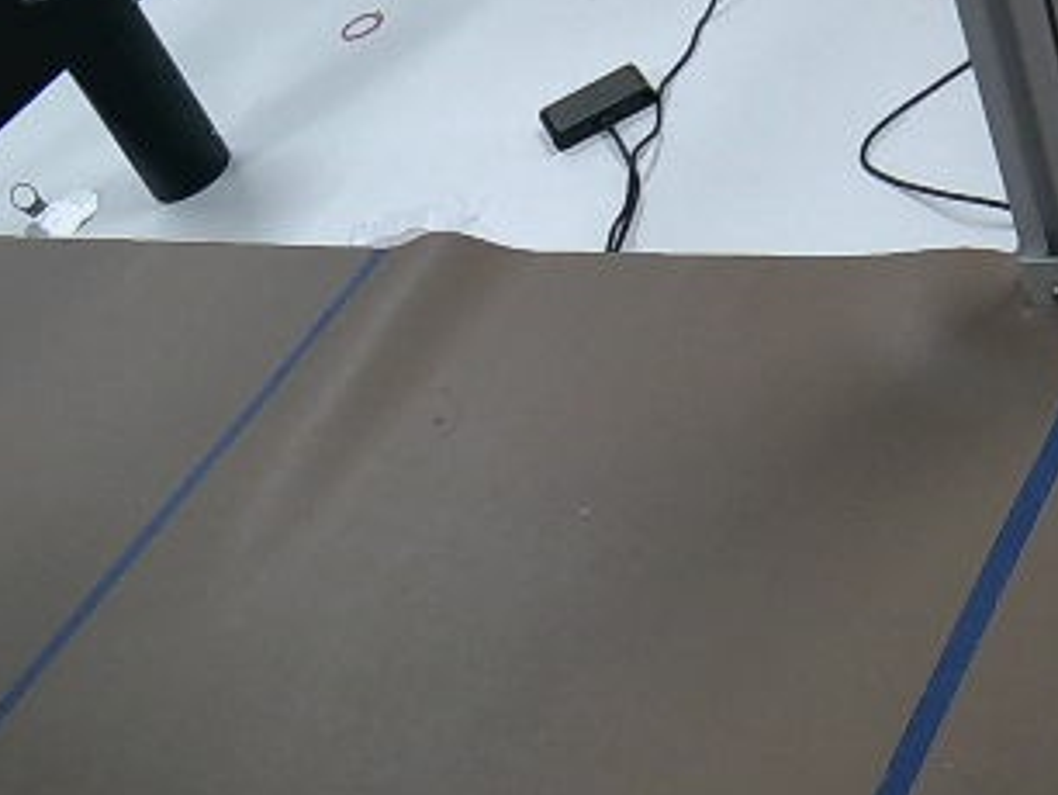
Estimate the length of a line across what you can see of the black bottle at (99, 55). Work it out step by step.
Actual span ≈ 6.6 cm
Edges: (73, 75), (146, 23)
Span in the image = √((146 - 73)² + (75 - 23)²) = 90 px
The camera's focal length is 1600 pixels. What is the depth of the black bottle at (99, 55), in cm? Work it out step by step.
Distance from the camera = focal length · actual span / span in the image = 1600 · 6.6 / 90 = 117.3 cm
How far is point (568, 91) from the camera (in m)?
1.117
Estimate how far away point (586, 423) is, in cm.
67.0
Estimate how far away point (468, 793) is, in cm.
55.3
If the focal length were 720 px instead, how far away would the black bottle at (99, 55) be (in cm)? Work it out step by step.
Distance from the camera = focal length · actual span / span in the image = 720 · 6.6 / 90 = 52.8 cm
